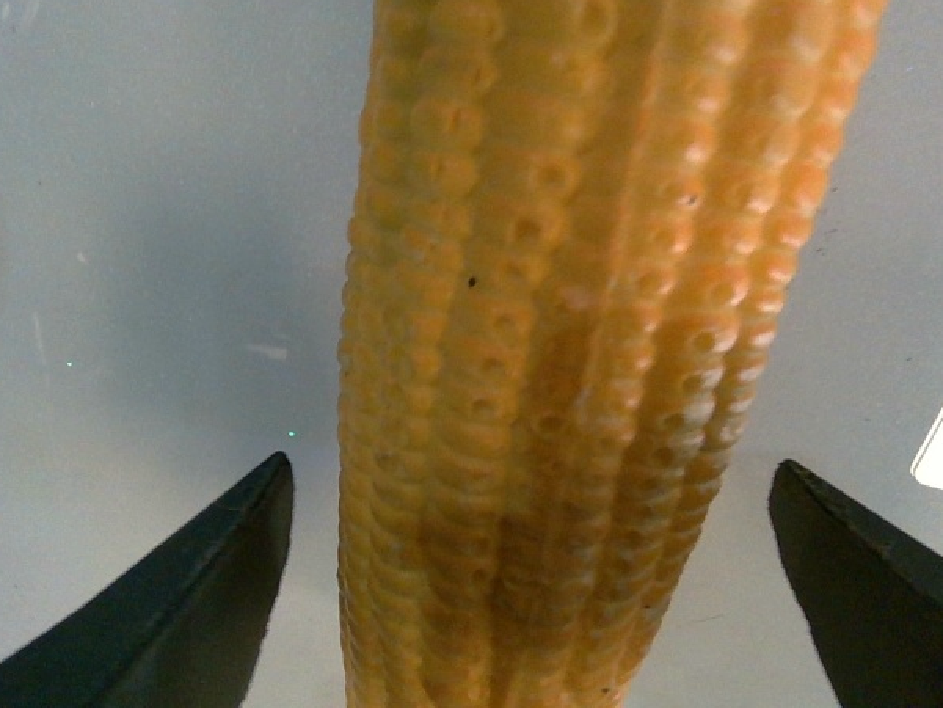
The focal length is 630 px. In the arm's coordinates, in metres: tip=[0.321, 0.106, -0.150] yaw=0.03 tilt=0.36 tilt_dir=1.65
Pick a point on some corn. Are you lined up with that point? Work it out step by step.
Corn: pixel (527, 349)
Going straight down, the gripper lands at: (529, 478)
Error right in the image ≈ -0.003 m
Error up in the image ≈ 0.028 m
Image right, in the arm's axes = (cos(yaw), sin(yaw)) = (cos(0.03), sin(0.03)) = (1.000, 0.030)
Image up, in the arm's axes = (-sin(yaw), cos(yaw)) = (-0.030, 1.000)
Move = error right × image right + error up × image up = -0.003 × (1.000, 0.030) + 0.028 × (-0.030, 1.000) = (-0.004, 0.028) m
New position = tip + move = (0.321, 0.106) + (-0.004, 0.028) = (0.317, 0.134) m
Distance to move = √((-0.004)² + 0.028²) = 0.028 m
Lined up (within 0.02 m)? 0.028 ≥ 0.02, so no
